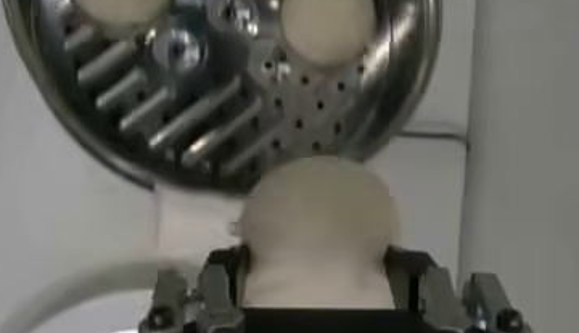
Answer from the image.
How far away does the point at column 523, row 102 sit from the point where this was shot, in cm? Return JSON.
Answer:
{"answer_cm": 56.5}
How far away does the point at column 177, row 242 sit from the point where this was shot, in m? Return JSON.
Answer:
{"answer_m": 0.341}
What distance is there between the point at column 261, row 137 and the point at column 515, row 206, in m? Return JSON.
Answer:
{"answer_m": 0.298}
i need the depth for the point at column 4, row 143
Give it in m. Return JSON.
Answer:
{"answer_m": 0.489}
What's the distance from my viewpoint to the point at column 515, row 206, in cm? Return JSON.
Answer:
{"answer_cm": 55.0}
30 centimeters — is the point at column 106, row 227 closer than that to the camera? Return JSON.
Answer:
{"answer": false}
